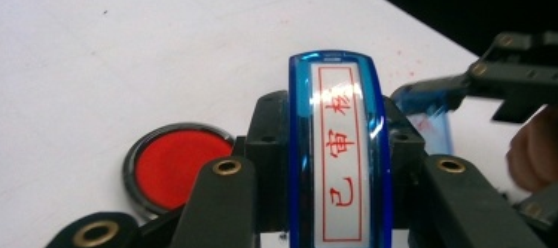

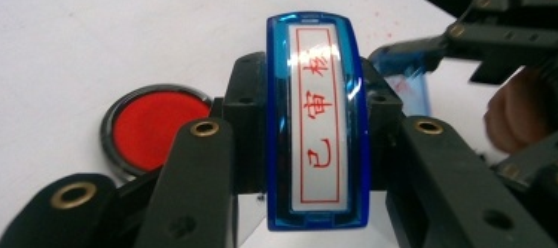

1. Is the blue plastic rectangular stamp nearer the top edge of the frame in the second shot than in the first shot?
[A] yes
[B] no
A
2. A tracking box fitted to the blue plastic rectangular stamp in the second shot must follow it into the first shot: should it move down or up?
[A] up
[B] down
B
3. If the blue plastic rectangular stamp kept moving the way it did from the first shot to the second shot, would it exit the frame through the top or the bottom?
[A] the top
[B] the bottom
A
